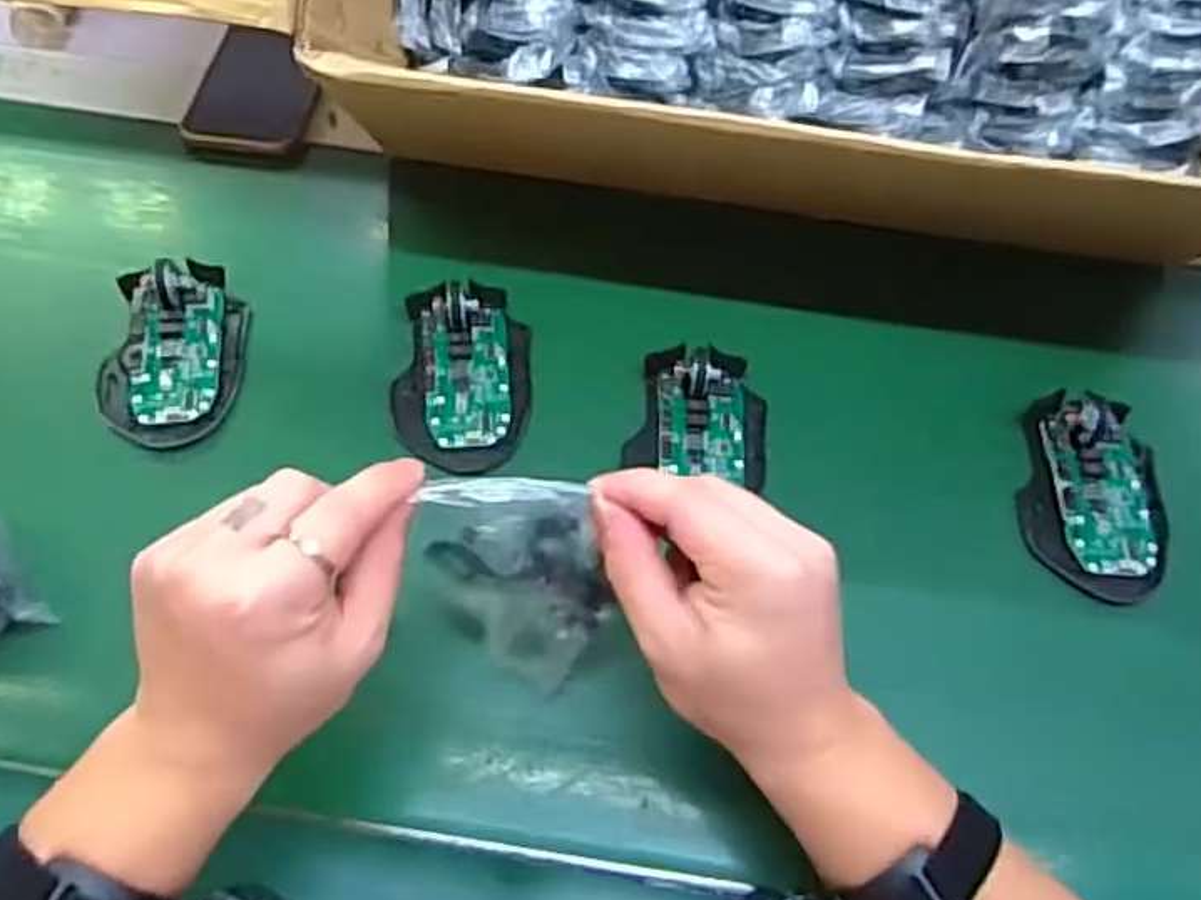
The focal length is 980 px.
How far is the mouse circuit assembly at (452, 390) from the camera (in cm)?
53.5
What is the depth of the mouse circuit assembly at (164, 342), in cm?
53.5
